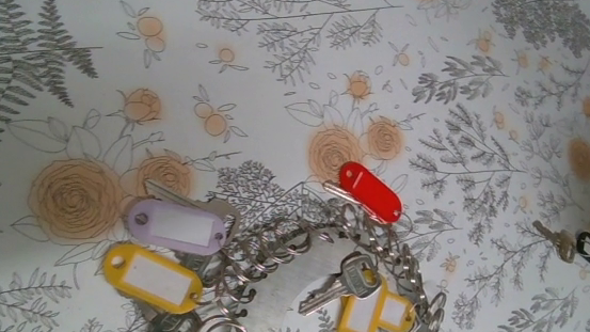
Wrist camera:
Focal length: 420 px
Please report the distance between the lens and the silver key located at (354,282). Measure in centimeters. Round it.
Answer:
roughly 24cm
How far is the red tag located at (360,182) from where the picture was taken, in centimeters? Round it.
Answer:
roughly 26cm
